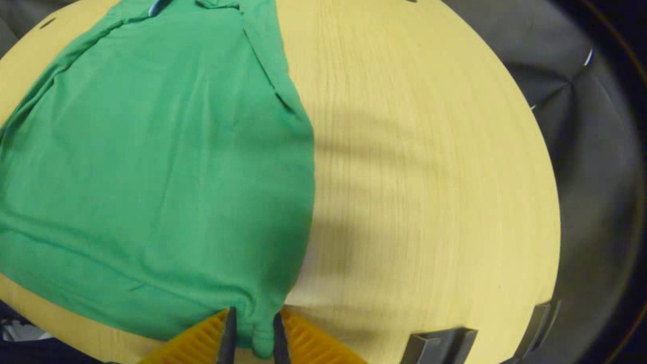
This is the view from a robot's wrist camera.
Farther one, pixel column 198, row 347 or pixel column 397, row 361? pixel column 397, row 361
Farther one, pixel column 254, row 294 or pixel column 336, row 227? pixel column 336, row 227
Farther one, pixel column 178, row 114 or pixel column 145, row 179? pixel column 178, row 114
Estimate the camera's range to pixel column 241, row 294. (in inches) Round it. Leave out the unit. 5
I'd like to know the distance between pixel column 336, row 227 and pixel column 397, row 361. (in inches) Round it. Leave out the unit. 5
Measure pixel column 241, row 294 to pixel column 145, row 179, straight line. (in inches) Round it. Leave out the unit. 4
